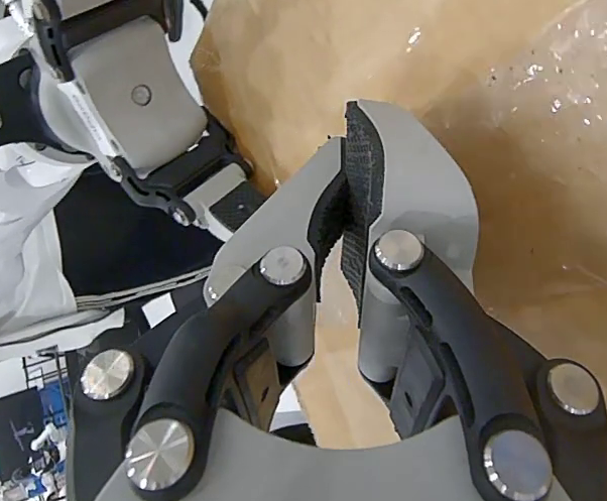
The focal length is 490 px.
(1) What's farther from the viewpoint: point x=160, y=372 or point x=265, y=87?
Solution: Point x=265, y=87, by depth.
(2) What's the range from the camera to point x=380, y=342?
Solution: 9.3cm or so.
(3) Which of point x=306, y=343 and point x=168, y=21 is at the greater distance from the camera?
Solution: That would be point x=168, y=21.
